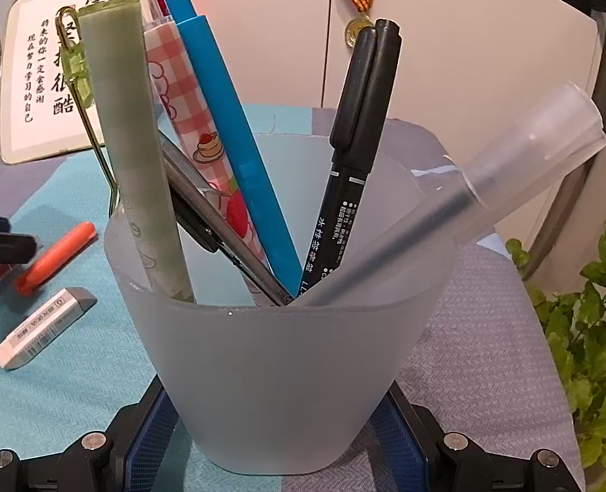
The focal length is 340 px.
Is the surface at (x=313, y=200) further away from the camera than the surface at (x=41, y=65)?
Answer:
No.
Please compare the surface at (x=494, y=302) and the surface at (x=478, y=252) and say which is nearer to the camera.
Answer:
surface at (x=494, y=302)
Is the surface at (x=30, y=217) more in the foreground than the surface at (x=260, y=196)?
Answer:
No.
What's the depth to the surface at (x=145, y=312), in inches? Digits only.
Answer:
2.3
Between the surface at (x=41, y=65) and the surface at (x=313, y=200), what's the distance, in inches? Digits only.
Answer:
15.5
